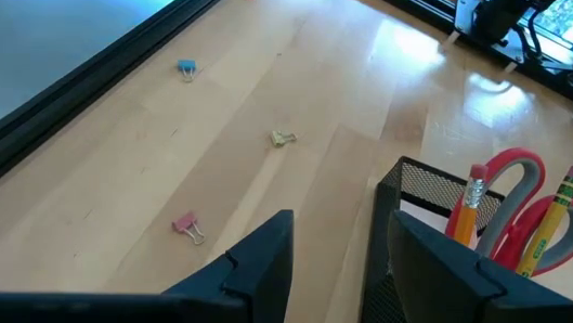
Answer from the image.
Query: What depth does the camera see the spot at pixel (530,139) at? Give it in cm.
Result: about 44.8 cm
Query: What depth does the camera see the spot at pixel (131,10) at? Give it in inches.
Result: about 68.3 in
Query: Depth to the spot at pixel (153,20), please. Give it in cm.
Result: about 36.2 cm
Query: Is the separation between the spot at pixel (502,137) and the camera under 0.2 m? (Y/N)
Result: N
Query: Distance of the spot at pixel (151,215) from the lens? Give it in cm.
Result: about 25.7 cm
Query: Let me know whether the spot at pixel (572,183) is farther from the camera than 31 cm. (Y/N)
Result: N
